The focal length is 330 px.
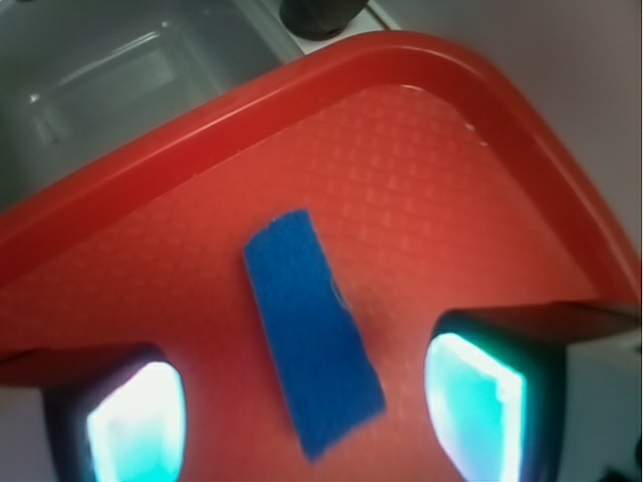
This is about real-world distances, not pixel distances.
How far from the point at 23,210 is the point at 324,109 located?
0.120 metres

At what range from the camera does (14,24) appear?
0.184m

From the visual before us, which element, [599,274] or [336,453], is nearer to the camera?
[336,453]

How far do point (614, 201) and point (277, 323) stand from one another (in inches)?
5.60

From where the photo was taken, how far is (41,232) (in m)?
0.109

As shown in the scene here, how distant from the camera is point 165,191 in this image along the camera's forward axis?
0.413 feet

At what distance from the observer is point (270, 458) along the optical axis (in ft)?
0.341

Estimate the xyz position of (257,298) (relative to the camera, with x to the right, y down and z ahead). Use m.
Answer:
(-0.015, 0.016, 0.101)

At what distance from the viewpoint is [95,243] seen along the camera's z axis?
11.9cm

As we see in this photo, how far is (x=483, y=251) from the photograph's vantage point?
130 millimetres

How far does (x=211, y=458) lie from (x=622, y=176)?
18.1cm

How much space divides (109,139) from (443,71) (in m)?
0.168

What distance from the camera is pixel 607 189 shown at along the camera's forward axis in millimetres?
123

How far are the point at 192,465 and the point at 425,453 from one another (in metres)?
0.077

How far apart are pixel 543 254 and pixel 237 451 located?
13.9cm

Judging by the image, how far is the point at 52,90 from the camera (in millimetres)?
175

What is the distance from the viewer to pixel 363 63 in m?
0.135

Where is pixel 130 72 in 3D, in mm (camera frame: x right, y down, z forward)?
(-100, -99, 181)

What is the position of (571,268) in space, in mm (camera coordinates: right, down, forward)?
(111, 10, 131)

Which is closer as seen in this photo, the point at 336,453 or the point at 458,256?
the point at 336,453
